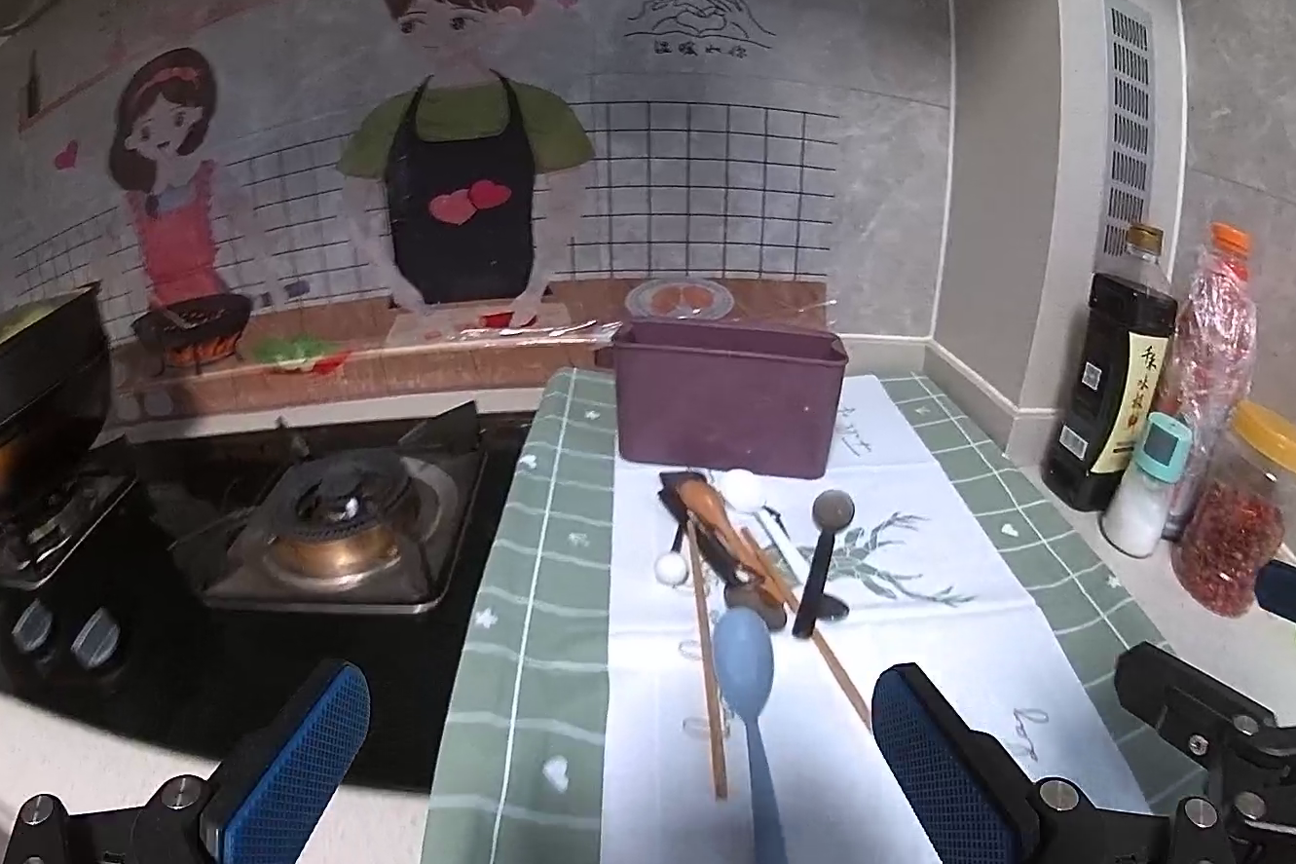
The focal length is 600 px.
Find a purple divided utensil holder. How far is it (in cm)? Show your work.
Position in the image: (704, 393)
Opposite edges: (616, 386), (836, 406)
Apparent span = √((836 - 616)² + (406 - 386)²) = 221 px
True span ≈ 17.8 cm
Depth = focal length · true span / apparent span = 600 · 17.8 / 221 = 48.3 cm
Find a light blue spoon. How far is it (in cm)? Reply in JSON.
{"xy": [742, 643], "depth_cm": 31.4}
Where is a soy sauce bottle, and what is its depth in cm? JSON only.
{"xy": [1115, 321], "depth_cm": 35.4}
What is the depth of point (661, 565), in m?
0.385
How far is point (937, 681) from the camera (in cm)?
30.1
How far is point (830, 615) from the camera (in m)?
0.351
